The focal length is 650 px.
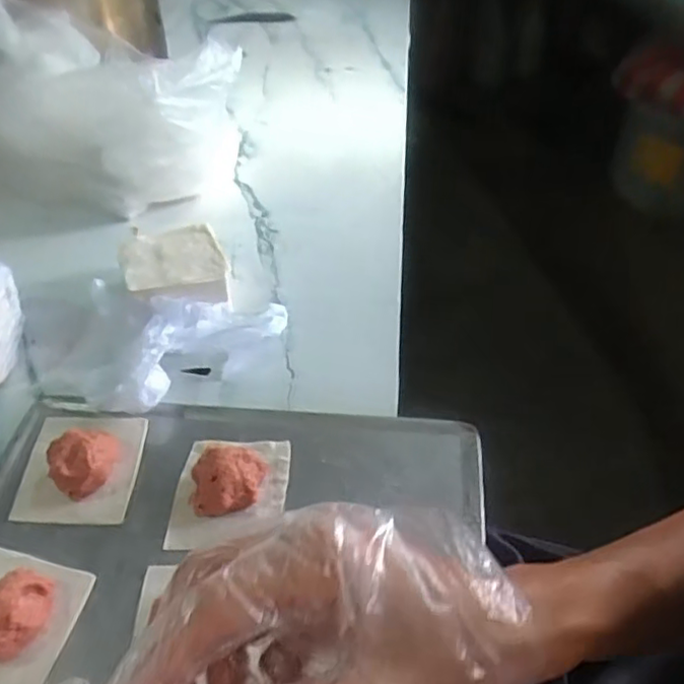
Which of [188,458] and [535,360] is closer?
[188,458]

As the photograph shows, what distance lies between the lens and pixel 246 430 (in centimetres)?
46.9

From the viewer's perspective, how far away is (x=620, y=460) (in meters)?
1.490

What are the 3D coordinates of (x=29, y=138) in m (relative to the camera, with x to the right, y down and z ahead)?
(-0.291, -0.189, 0.600)

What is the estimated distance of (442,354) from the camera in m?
1.596

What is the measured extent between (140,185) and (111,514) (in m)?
0.329

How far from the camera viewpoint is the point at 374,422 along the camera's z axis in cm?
46.8

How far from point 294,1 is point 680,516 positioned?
1.020 meters

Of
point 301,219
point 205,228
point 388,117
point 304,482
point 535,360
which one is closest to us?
point 304,482

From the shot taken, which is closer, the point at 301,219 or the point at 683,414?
the point at 301,219

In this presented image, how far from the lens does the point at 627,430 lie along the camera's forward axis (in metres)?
1.518

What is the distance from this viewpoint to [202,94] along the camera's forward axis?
563 mm

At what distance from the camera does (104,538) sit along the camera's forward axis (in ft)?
1.371

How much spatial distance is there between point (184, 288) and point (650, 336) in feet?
4.250

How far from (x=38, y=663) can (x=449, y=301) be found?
59.05 inches

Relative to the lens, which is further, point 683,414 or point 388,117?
point 683,414

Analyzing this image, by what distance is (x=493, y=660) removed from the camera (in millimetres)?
200

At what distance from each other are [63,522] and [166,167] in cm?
33.2

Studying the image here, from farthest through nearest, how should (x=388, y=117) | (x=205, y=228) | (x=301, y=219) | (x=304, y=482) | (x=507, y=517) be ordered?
1. (x=507, y=517)
2. (x=388, y=117)
3. (x=301, y=219)
4. (x=205, y=228)
5. (x=304, y=482)

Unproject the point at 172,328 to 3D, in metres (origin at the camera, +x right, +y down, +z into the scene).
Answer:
(-0.135, -0.011, 0.515)

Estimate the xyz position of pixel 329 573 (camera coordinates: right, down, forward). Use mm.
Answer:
(-4, 70, 196)

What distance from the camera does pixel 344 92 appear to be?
34.86 inches

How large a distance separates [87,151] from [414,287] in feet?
4.130
